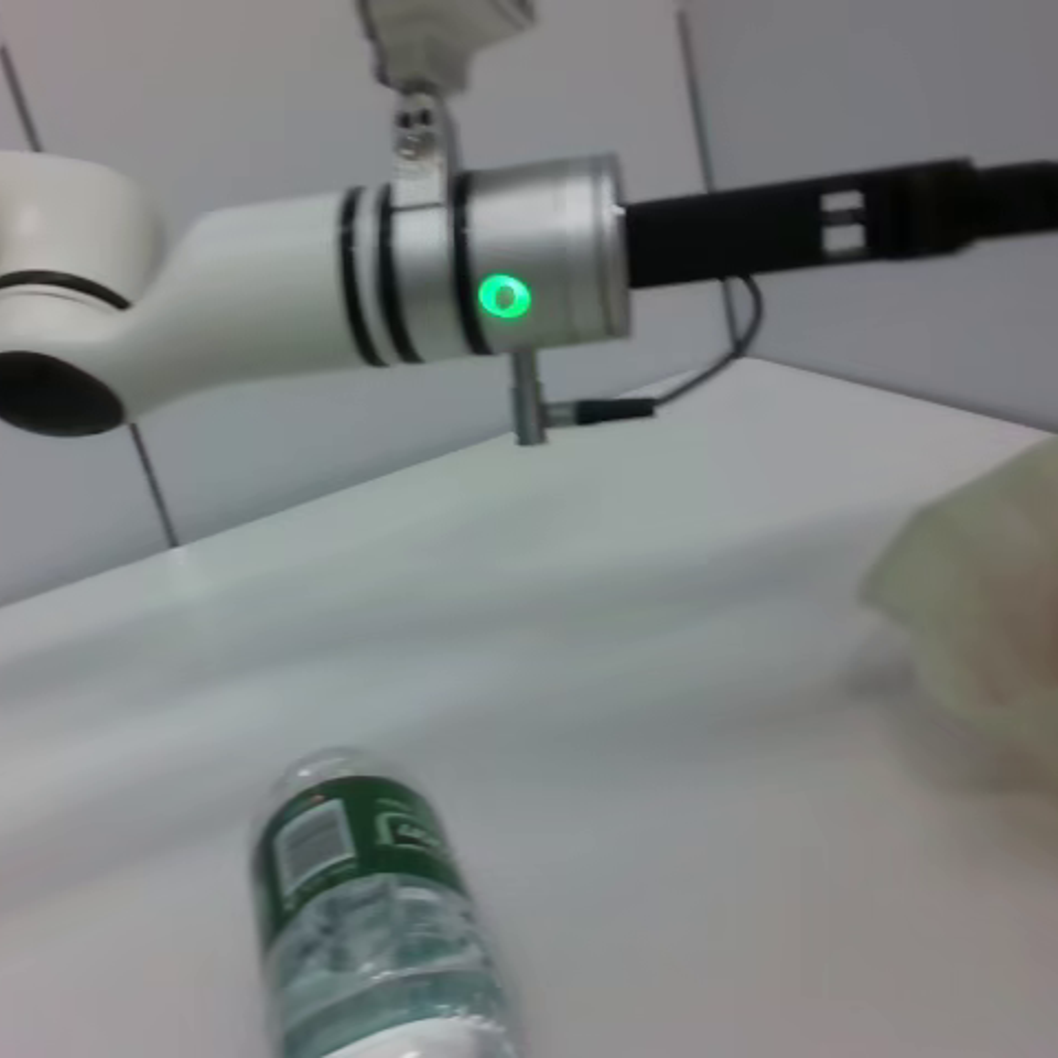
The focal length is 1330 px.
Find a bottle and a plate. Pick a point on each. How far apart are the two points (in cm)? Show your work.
Bottle: at (371, 915), depth ≈ 33.3 cm
Plate: at (988, 585), depth ≈ 45.8 cm
Gap in the image plane ≈ 21.8 cm
Depth gap = 45.8 − 33.3 = 12.5 cm
Straight-line distance = √(gap in the image plane² + depth gap²) = √(21.8² + 12.5²) = 25.1 cm
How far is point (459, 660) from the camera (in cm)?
58.9
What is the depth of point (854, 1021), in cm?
33.6
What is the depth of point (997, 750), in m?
0.427
